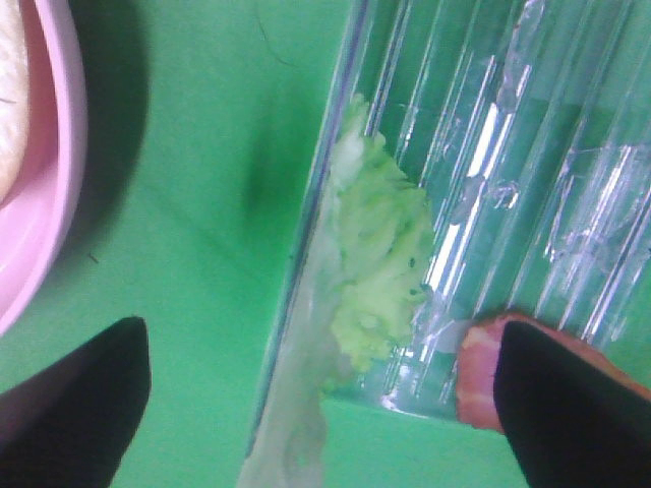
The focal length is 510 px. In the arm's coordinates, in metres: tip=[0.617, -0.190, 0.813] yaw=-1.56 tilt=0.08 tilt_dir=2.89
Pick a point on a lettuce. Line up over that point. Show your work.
Lettuce: at (376, 264)
Spot straight below the gripper: (326, 233)
Error right in the image ≈ 0.017 m
Error up in the image ≈ -0.005 m
Image right, in the arm's axes = (cos(yaw), sin(yaw)) = (cos(-1.56), sin(-1.56)) = (0.011, -1.000)
Image up, in the arm's axes = (-sin(yaw), cos(yaw)) = (1.000, 0.011)
Move = error right × image right + error up × image up = 0.017 × (0.011, -1.000) + (-0.005) × (1.000, 0.011) = (-0.005, -0.017) m
New position = tip + move = (0.617, -0.190) + (-0.005, -0.017) = (0.612, -0.207) m
Distance to move = √((-0.005)² + (-0.017)²) = 0.018 m
Lined up before moving (within 0.02 m)? 0.018 < 0.02, so yes
